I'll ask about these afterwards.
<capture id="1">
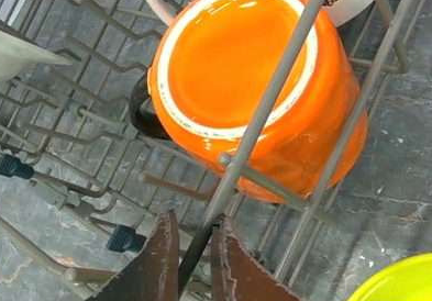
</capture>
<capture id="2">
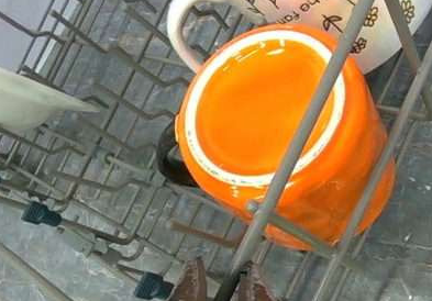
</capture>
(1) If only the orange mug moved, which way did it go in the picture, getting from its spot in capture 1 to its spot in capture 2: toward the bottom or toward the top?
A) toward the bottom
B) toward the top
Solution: A)
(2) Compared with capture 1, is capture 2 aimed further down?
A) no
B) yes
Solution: A)
